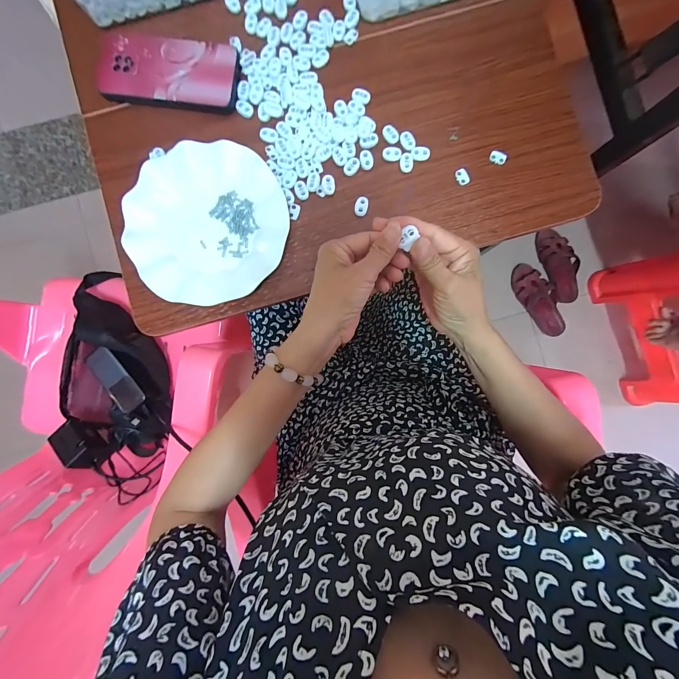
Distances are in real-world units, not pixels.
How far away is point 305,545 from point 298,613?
3.4 cm

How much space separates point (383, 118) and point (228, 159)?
0.193 meters

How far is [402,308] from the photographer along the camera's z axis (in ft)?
1.724

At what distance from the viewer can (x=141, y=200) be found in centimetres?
35.8

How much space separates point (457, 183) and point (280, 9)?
310mm

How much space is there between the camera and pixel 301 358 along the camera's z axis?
26.6 centimetres

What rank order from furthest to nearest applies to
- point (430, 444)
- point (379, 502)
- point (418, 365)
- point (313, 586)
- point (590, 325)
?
1. point (590, 325)
2. point (418, 365)
3. point (430, 444)
4. point (379, 502)
5. point (313, 586)

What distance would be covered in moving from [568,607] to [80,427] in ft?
2.395

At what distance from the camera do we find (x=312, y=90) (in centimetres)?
37.1

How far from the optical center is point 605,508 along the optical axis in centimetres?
22.8

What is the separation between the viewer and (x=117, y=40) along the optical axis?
377mm

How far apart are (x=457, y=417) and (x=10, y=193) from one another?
1.403 m

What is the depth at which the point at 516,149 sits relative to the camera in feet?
1.207

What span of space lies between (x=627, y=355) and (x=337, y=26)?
1061 mm

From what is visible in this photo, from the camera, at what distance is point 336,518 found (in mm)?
199

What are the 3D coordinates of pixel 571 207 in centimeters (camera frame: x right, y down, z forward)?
(28.0, -15.9, 36.6)

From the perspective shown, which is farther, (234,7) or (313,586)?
(234,7)

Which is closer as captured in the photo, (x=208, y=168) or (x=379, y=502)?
(x=379, y=502)

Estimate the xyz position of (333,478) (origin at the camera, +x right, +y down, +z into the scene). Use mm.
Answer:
(-4, 104, 227)

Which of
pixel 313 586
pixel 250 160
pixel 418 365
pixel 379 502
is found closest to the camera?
pixel 313 586

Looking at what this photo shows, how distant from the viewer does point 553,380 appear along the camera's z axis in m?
0.410

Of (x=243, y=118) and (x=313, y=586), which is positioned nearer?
(x=313, y=586)

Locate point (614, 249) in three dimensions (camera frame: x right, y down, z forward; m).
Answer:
(0.951, -0.312, 1.050)
